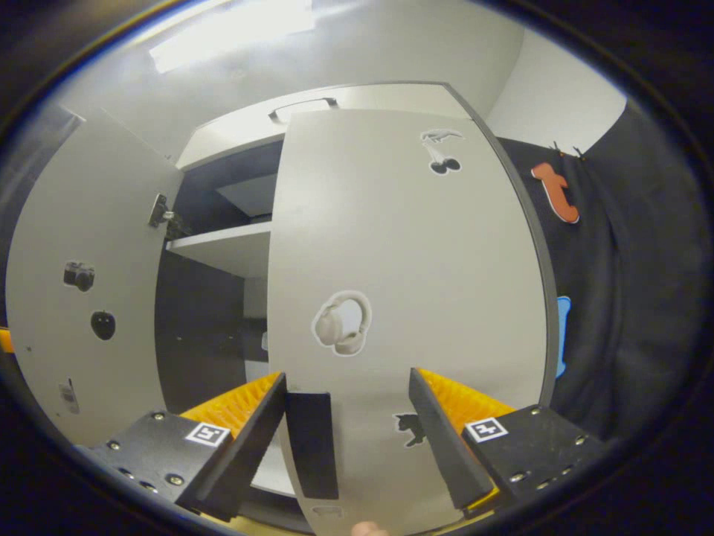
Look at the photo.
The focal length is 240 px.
The distance from the camera to the cabinet shelf at (224, 249) is 333 mm.
Depth-wise, of the spot at (352, 109) and the spot at (544, 324), the nearer is the spot at (544, 324).
Of the two, the spot at (508, 331) and the spot at (393, 133), the one nearest the camera is the spot at (508, 331).
In the real scene, the cabinet shelf at (224, 249) and the spot at (401, 363) are separated by 316 mm, point to point.
Seen from the camera, the spot at (446, 284) lies at a depth of 184 mm.
